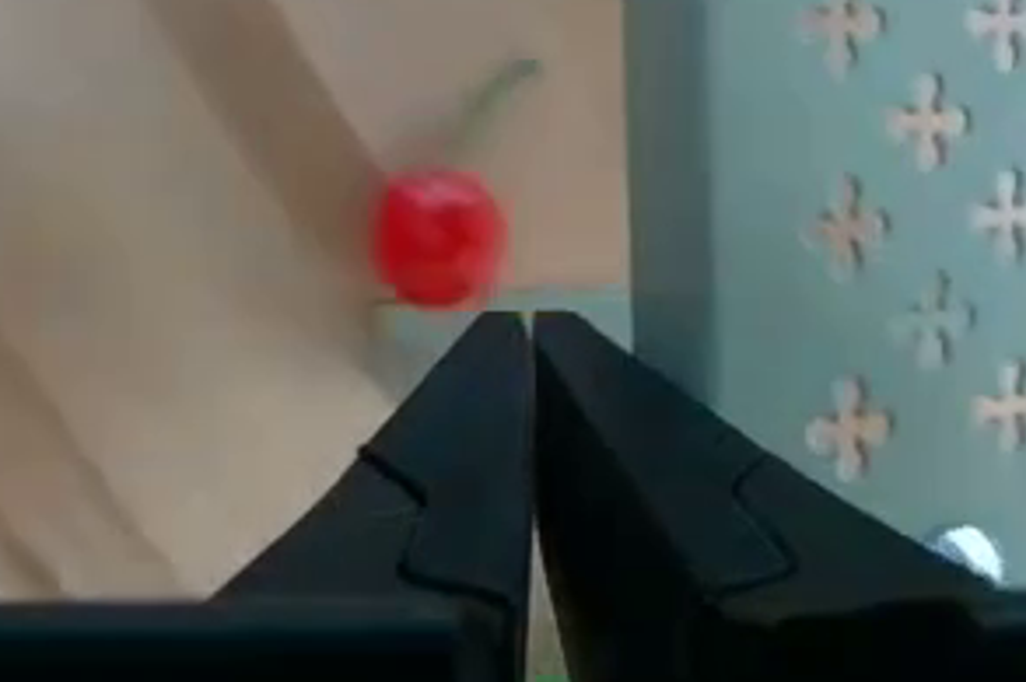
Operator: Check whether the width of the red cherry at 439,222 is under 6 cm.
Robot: yes
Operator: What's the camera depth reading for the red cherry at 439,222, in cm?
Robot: 20.6
